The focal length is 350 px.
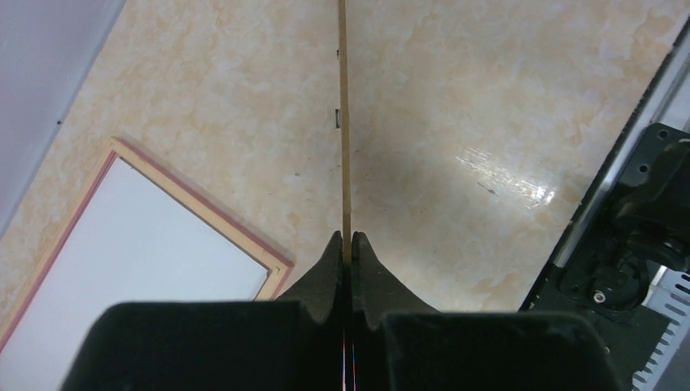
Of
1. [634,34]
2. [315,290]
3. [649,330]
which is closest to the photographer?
[315,290]

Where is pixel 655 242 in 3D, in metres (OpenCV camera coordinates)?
(0.219, 0.034, 0.249)

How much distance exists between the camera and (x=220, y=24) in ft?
1.658

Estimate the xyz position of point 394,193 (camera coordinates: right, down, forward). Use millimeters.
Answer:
(52, -3, 423)

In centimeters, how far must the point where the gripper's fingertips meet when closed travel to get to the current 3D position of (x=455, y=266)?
28.3

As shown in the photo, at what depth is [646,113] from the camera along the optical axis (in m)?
0.368

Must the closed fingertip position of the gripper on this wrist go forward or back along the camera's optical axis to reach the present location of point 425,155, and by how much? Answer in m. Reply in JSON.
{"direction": "forward", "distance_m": 0.269}

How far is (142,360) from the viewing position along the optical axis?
3.1 cm

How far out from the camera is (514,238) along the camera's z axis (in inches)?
15.23

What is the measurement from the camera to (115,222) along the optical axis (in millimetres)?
513

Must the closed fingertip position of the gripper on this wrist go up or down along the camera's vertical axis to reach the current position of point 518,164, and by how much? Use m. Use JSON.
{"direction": "up", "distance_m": 0.054}

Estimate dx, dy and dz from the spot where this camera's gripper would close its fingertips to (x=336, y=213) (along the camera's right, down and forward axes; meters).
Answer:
(-0.018, 0.002, 0.288)

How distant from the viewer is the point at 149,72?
52.7cm

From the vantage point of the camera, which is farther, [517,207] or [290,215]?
[290,215]

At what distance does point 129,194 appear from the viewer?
0.511m

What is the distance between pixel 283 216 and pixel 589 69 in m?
0.394

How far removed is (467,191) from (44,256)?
0.625 meters

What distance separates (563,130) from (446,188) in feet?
0.464

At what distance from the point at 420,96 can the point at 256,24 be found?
256 millimetres

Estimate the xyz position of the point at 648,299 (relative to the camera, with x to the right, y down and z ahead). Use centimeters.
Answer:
(29.9, 10.4, 34.9)

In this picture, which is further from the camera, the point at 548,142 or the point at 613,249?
the point at 548,142

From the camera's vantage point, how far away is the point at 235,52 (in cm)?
49.5

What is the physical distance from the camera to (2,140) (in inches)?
20.65

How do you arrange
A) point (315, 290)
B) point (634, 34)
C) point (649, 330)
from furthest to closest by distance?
point (634, 34) → point (649, 330) → point (315, 290)

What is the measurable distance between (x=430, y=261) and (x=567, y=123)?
216 millimetres

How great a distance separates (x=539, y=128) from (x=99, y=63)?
2.116 ft
